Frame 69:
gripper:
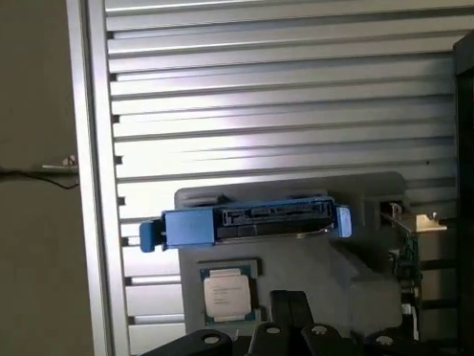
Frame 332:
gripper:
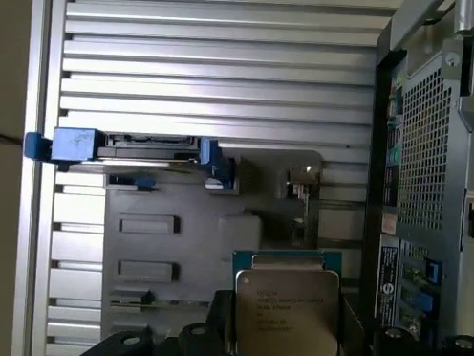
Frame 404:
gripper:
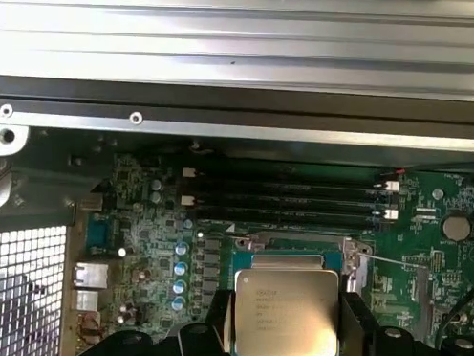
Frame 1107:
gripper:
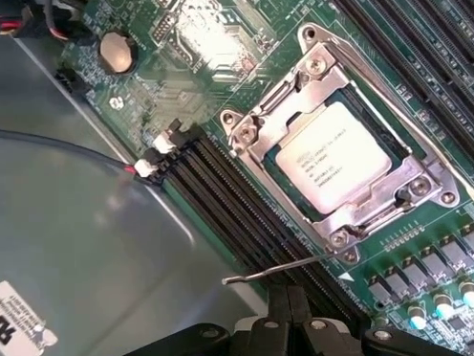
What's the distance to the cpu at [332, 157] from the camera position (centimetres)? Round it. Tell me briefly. Somewhere near 17 cm.
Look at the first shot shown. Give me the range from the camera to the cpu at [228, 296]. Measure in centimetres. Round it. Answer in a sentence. It's roughly 34 cm from the lens.
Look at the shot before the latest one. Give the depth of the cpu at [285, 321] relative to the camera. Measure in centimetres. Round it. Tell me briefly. Looks like 14 cm.
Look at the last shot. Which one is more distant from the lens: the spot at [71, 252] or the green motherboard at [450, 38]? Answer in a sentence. That's the spot at [71, 252].
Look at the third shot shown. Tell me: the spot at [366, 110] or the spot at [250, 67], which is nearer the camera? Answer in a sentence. That's the spot at [366, 110].
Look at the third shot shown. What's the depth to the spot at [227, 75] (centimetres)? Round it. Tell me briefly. Estimated at 32 cm.
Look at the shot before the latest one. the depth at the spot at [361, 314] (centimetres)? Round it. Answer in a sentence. It's about 12 cm away.
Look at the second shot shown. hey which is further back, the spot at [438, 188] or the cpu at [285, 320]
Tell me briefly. Probably the spot at [438, 188].
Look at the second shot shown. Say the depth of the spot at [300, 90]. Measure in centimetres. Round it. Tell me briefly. About 38 cm.
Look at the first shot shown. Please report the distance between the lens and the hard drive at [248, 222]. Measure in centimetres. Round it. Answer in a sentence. Its depth is about 20 cm.
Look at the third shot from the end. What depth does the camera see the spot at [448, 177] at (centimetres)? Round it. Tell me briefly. Maybe 22 cm.
